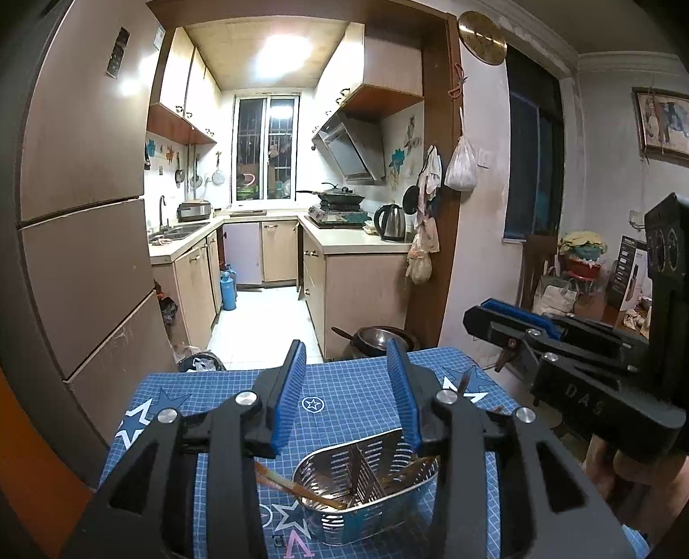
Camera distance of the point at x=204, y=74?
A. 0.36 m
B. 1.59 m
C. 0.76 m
B
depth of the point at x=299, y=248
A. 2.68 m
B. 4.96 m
A
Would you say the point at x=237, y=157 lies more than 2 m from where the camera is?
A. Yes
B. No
A
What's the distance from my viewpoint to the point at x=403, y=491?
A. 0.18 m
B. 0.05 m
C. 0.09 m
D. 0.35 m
A
